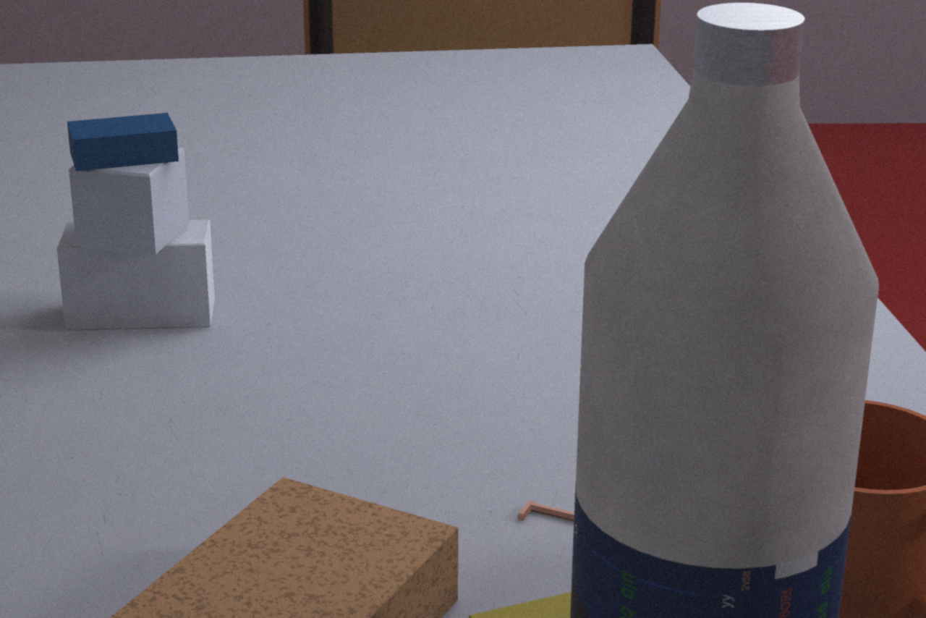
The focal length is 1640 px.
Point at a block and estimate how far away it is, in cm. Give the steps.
Position in the image: (122, 141)
Endpoints: (70, 146), (176, 136)
Size in pixels = sqrt((176 - 70)**2 + (146 - 136)**2) = 106 px
Physical size ~ 6.1 cm
Depth = focal length * physical size / size in pixels = 1640 * 6.1 / 106 = 94.4 cm
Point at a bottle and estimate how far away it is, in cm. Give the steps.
Position in the image: (723, 354)
Endpoints: (583, 307), (874, 319)
Size in pixels = sqrt((874 - 583)**2 + (319 - 307)**2) = 291 px
Physical size ~ 8.5 cm
Depth = focal length * physical size / size in pixels = 1640 * 8.5 / 291 = 47.9 cm
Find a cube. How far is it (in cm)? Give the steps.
Position in the image: (129, 206)
Endpoints: (73, 210), (187, 199)
Size in pixels = sqrt((187 - 73)**2 + (210 - 199)**2) = 115 px
Physical size ~ 6.8 cm
Depth = focal length * physical size / size in pixels = 1640 * 6.8 / 115 = 97.0 cm
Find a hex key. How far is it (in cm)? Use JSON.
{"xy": [545, 511], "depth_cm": 80.8}
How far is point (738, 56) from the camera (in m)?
0.455
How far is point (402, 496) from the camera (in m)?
0.824
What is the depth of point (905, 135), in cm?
360.9
